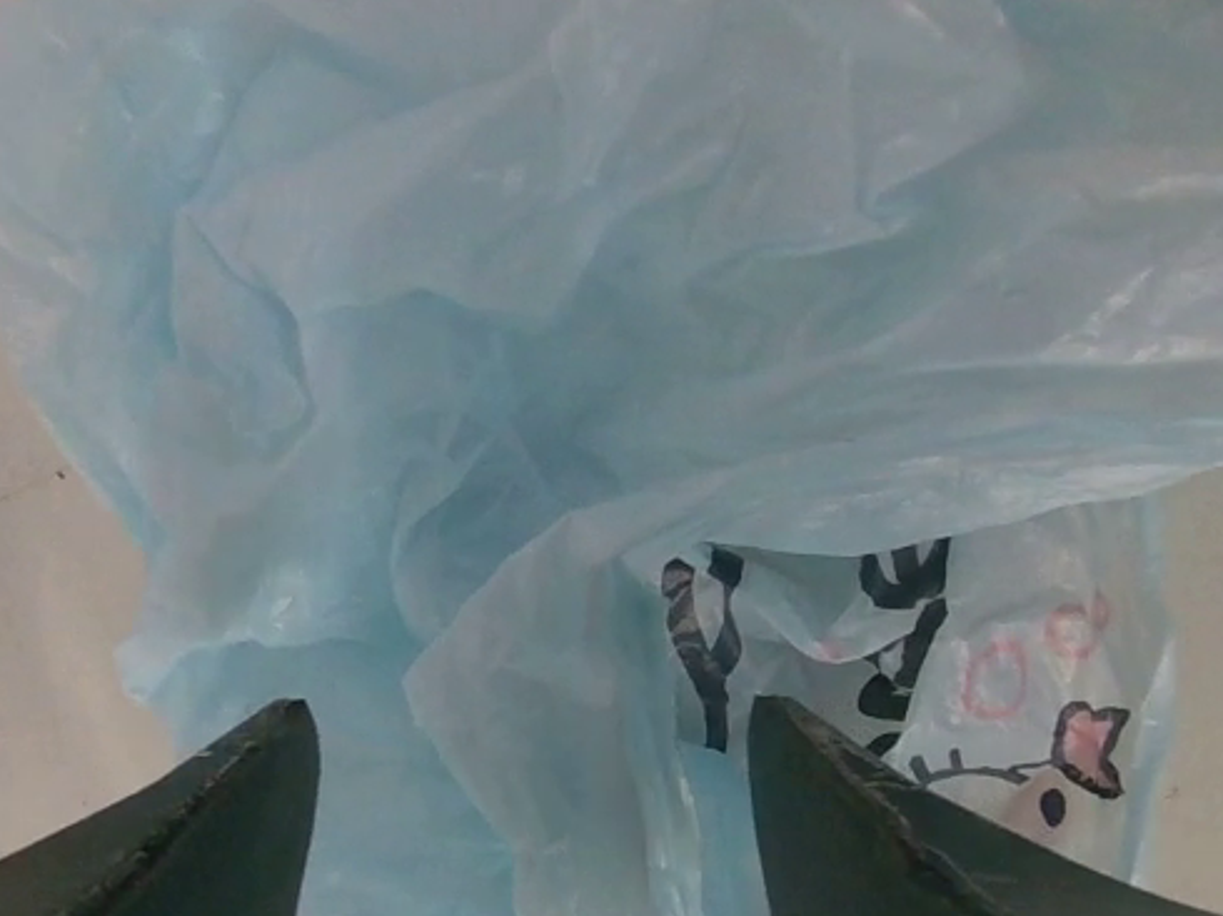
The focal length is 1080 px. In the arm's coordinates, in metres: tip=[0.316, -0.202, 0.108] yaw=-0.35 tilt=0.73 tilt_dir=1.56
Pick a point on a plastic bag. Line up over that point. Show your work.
Plastic bag: at (535, 293)
Where the gripper would land: (532, 725)
Offset right in the picture ~ -0.010 m
Offset up in the picture ~ 0.061 m
Picture right, in the arm's axes = (cos(yaw), sin(yaw)) = (cos(-0.35), sin(-0.35)) = (0.939, -0.343)
Picture up, in the arm's axes = (-sin(yaw), cos(yaw)) = (0.343, 0.939)
Move = offset right * picture right + offset up * picture up = -0.010 * (0.939, -0.343) + 0.061 * (0.343, 0.939) = (0.012, 0.061) m
New position = tip + move = (0.316, -0.202) + (0.012, 0.061) = (0.328, -0.141) m
Length of the move = sqrt(0.012**2 + 0.061**2) = 0.062 m
Lined up before the move (within 0.02 m)? 0.062 >= 0.02, so no
